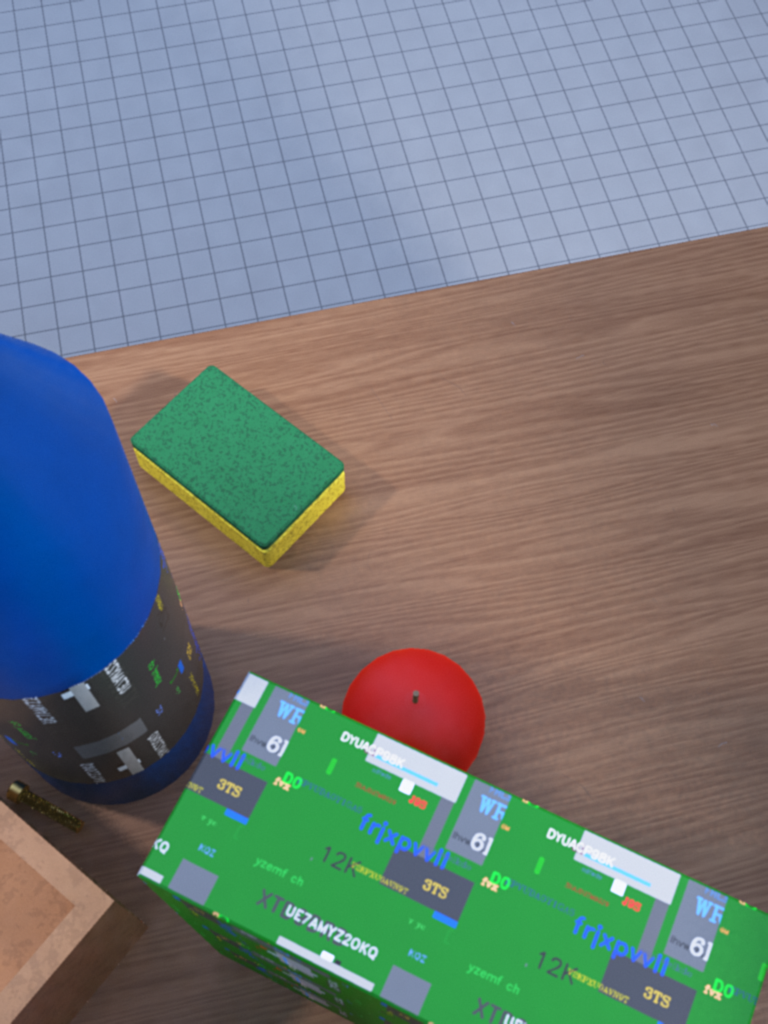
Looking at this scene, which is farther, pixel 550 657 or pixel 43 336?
pixel 43 336

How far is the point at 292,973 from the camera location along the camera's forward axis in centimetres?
38.1

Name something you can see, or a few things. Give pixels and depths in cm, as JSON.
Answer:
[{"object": "sponge", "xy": [239, 464], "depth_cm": 56.8}]

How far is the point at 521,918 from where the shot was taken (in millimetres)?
315

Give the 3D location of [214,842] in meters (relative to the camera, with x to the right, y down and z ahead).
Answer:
(-0.046, 0.090, 0.323)

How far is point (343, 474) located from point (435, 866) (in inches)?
11.05

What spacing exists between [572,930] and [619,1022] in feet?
0.081

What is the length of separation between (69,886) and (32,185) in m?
1.254

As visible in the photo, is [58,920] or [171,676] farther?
[58,920]

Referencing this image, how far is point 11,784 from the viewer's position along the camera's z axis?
51.8 centimetres

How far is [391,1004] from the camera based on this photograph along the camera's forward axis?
30.6cm

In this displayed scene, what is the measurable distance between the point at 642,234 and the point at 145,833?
3.820ft

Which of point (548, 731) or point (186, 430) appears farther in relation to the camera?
point (186, 430)

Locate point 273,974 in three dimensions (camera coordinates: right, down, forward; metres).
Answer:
(-0.041, 0.172, 0.442)

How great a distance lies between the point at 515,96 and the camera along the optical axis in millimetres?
1586

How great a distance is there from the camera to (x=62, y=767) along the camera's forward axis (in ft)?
1.522

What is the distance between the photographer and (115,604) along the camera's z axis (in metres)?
0.365

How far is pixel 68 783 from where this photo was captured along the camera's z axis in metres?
0.491
